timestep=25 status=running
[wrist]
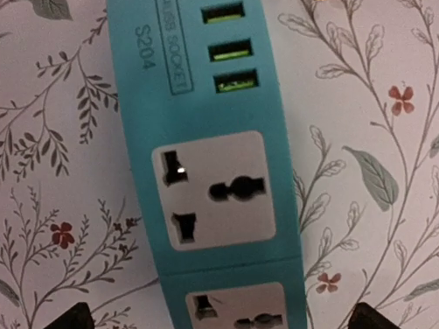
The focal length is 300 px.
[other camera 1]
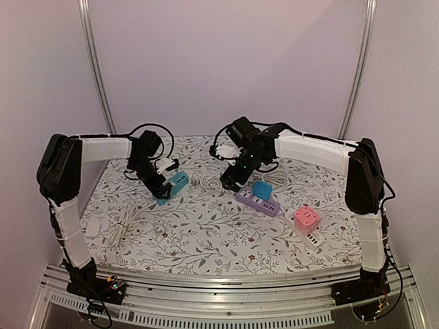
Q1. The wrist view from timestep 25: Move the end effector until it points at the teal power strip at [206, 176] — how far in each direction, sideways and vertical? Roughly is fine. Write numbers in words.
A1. Zero centimetres to the left / five centimetres up

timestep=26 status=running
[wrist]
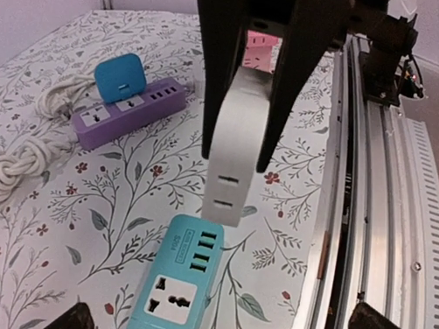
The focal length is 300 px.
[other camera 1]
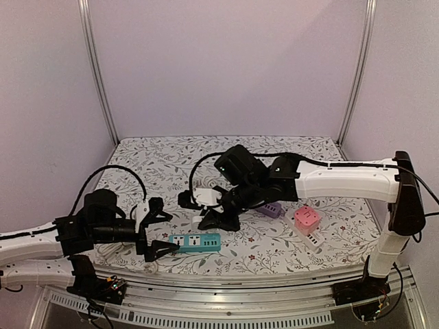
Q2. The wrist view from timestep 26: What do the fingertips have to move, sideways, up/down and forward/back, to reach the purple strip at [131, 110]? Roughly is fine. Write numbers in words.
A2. Twelve centimetres to the left / zero centimetres up / thirty centimetres forward

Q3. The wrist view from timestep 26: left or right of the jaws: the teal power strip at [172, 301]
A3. Left

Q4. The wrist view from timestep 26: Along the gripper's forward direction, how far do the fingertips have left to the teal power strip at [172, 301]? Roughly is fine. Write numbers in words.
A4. Nine centimetres

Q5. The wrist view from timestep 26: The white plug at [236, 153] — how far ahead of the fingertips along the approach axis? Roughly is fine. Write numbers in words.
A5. Three centimetres

